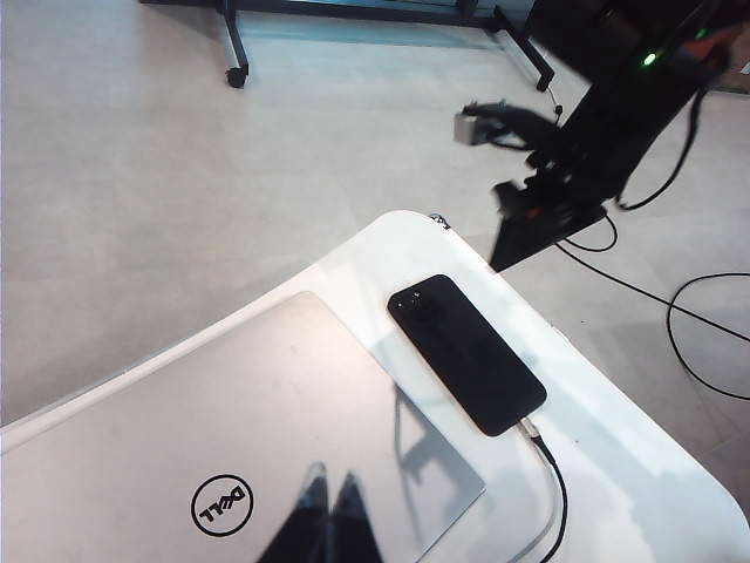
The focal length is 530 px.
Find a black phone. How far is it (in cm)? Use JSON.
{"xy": [469, 352], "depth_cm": 49.6}
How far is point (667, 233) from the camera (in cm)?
184.4
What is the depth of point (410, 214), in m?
0.611
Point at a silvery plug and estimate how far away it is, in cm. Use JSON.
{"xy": [534, 427], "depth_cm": 47.2}
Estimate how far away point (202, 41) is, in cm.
190.6
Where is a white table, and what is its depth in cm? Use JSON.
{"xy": [656, 468], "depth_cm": 48.1}
